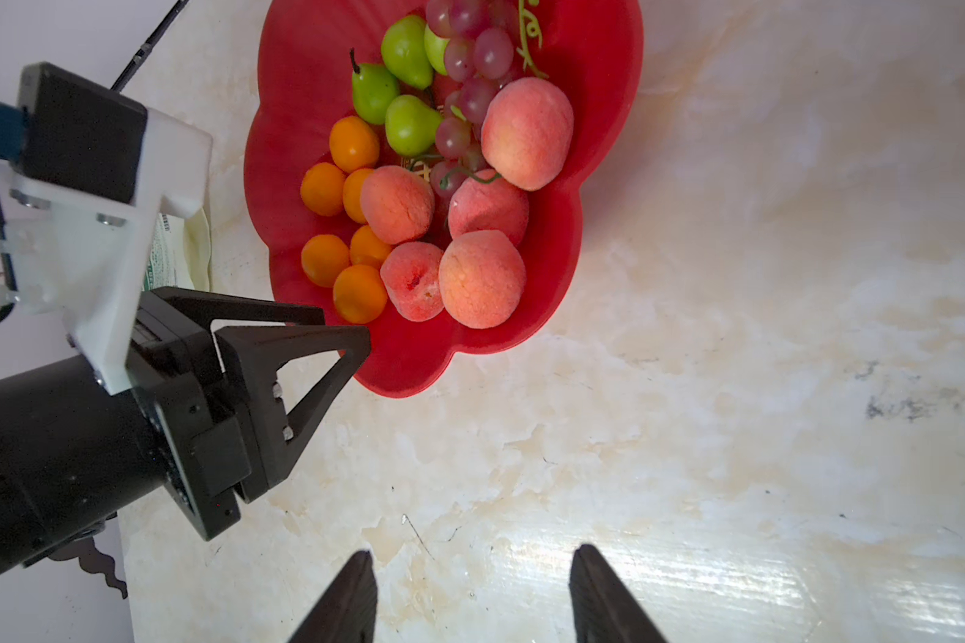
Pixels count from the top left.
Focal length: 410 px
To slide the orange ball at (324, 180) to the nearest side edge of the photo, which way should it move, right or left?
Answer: left
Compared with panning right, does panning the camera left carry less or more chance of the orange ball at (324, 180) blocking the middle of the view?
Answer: more
